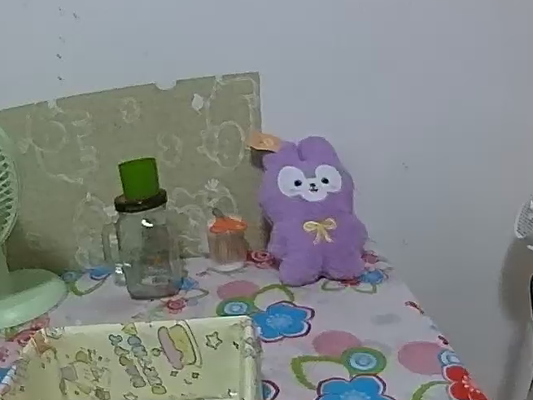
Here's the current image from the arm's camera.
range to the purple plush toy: 67.7 cm
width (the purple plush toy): 11.9 cm
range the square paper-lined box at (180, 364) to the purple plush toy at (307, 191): 34.5 cm
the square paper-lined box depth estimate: 42.9 cm
